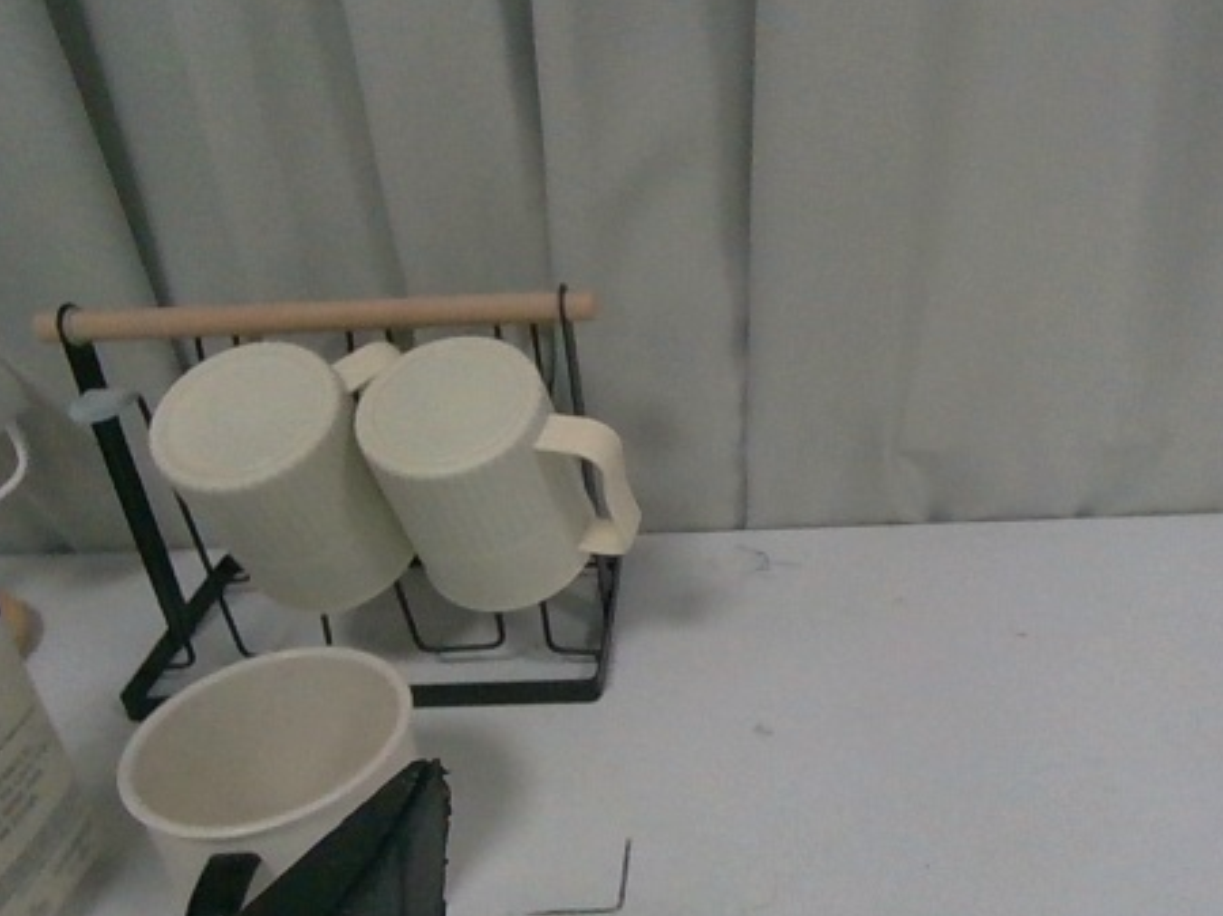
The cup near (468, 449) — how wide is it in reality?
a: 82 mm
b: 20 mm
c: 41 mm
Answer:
a
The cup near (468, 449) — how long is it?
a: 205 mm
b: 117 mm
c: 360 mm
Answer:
b
